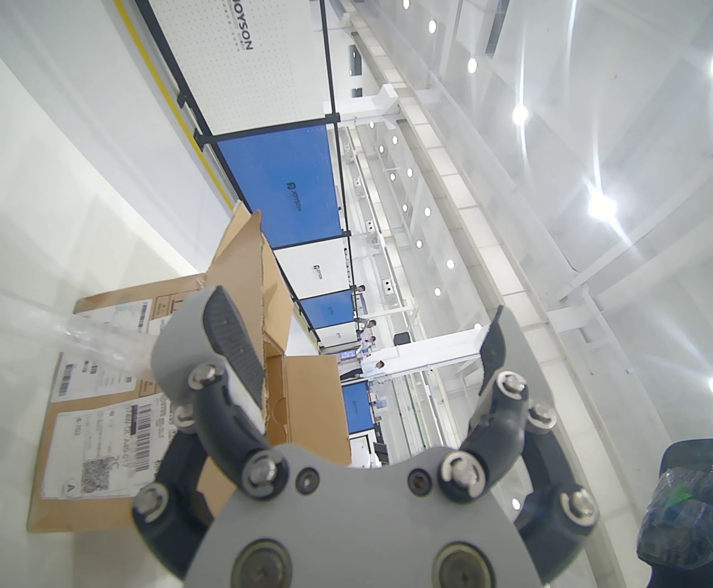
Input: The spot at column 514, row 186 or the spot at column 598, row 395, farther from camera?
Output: spot at column 514, row 186
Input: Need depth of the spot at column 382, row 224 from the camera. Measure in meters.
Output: 7.80
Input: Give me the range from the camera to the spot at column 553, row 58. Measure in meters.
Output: 3.77
